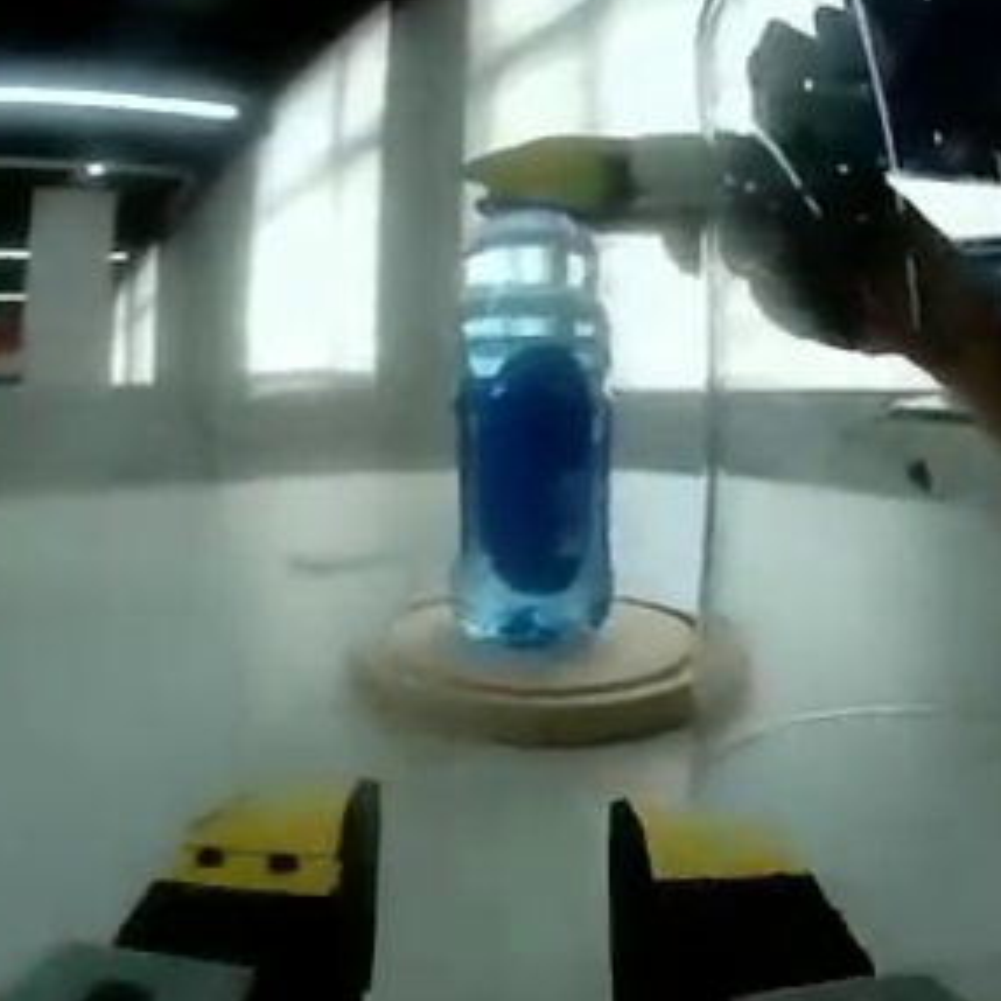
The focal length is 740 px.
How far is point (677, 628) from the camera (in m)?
0.352
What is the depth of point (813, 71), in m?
0.293
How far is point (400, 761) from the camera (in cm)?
25.9
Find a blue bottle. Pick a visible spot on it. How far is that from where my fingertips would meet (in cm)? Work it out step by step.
Where the fingertips would meet: pixel (517, 768), depth ≈ 12.4 cm
Blue bottle: pixel (530, 575), depth ≈ 31.1 cm
Forward = object depth − fingertip depth = 31.1 − 12.4 = 18.7 cm
Right of the fingertips ≈ 0.2 cm
Down from the fingertips ≈ -1.1 cm
Distance = √(forward² + right² + down²) = √(18.7² + 0.2² + (-1.1)²) = 18.7 cm
